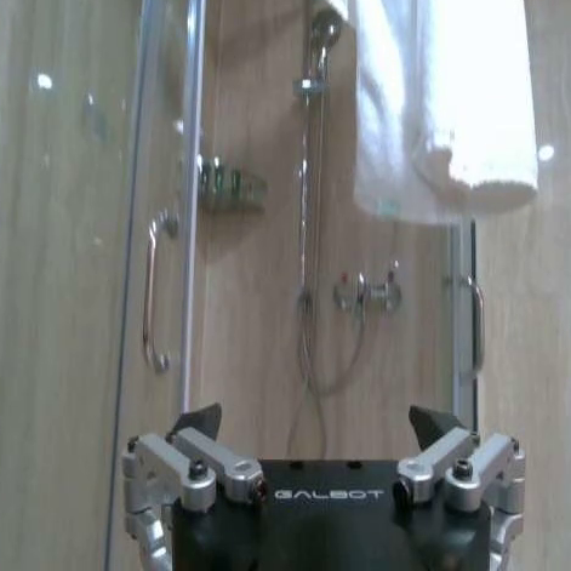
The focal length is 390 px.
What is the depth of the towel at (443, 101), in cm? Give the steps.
Actual size ≈ 22.0 cm
Opposite edges: (357, 108), (531, 94)
Size in the image = √((531 − 357)² + (108 − 94)²) = 175 px
Distance = focal length × actual size / size in the image = 390 × 22.0 / 175 = 49.0 cm
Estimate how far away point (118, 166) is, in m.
0.497
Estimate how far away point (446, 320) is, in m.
0.731
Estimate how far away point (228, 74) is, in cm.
140.8
